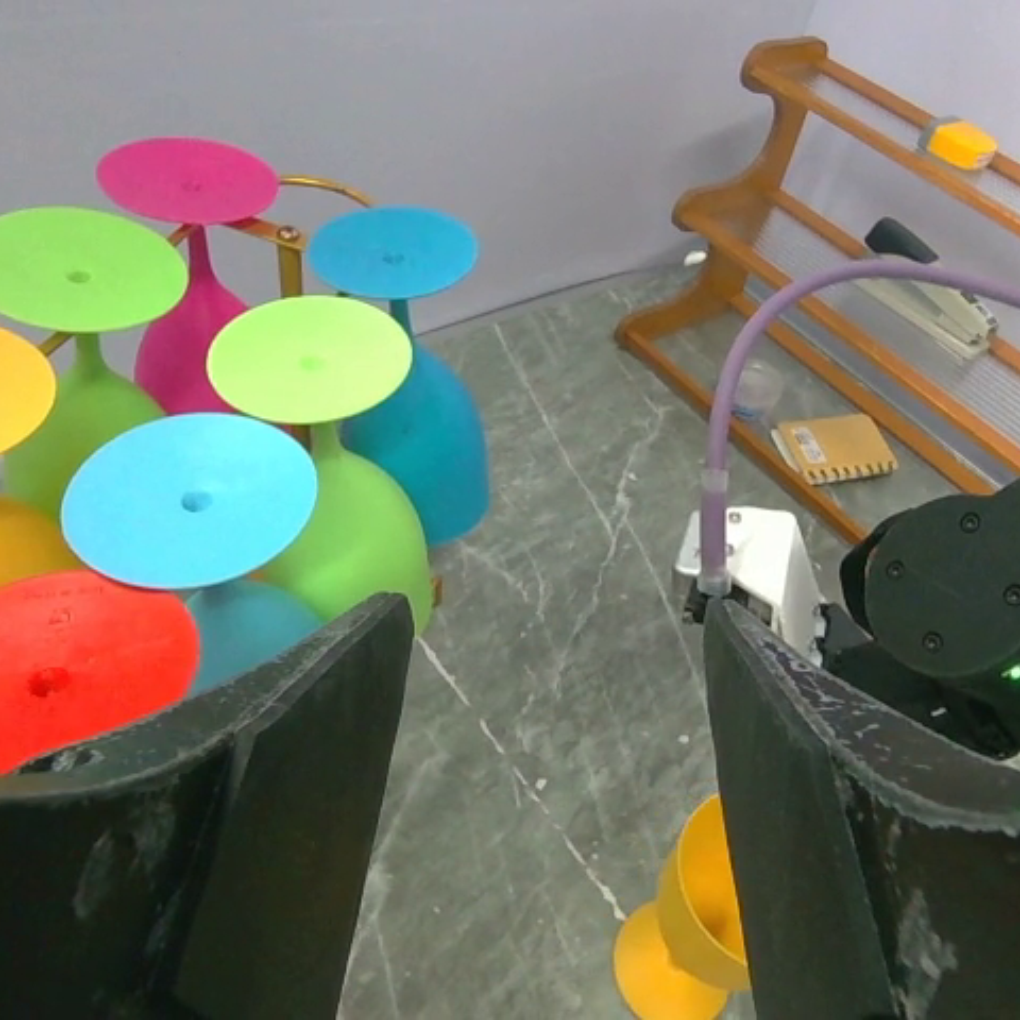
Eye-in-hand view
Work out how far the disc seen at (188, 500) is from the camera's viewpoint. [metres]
About 0.263 m from the camera.
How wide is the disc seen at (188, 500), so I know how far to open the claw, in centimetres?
Approximately 7.4 cm.
